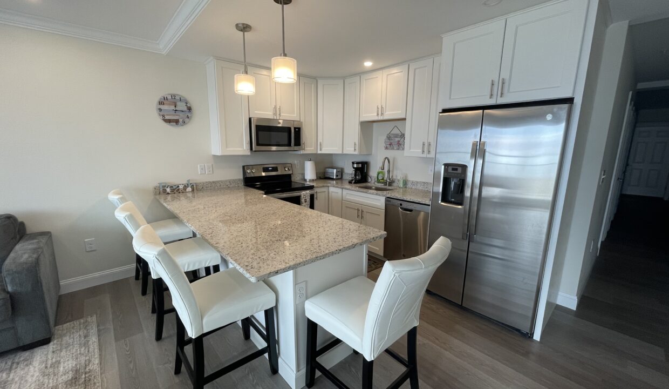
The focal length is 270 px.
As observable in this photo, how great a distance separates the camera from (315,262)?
1549 millimetres

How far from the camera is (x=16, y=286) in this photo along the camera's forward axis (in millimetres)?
1814

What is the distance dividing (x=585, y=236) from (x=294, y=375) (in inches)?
106

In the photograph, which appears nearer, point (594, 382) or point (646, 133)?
point (594, 382)

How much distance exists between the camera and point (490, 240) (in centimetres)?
218

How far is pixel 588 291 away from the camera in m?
2.82

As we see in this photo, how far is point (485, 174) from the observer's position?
2148 millimetres

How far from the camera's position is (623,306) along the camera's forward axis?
2.56 metres

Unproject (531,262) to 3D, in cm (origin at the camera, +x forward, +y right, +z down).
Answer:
(201, 148, 51)

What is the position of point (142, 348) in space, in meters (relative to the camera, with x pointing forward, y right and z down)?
(1.96, -1.41, 1.13)

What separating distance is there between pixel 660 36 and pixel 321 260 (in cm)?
373

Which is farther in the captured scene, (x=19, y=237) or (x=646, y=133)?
(x=646, y=133)

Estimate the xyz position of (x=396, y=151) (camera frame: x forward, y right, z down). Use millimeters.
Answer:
(3779, 872, -605)

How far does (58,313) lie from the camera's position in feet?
7.69

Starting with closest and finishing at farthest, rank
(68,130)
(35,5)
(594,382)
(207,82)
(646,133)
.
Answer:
(594,382), (35,5), (68,130), (207,82), (646,133)

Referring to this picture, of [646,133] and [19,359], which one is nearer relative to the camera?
[19,359]

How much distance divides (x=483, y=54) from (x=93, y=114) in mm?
3585

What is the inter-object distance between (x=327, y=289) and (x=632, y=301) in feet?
10.6

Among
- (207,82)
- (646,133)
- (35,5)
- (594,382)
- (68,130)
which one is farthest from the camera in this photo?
(646,133)

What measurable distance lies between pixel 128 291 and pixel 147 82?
216cm

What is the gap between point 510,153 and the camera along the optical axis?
2018 mm

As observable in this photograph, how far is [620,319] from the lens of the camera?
236cm

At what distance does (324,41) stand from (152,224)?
2443 millimetres
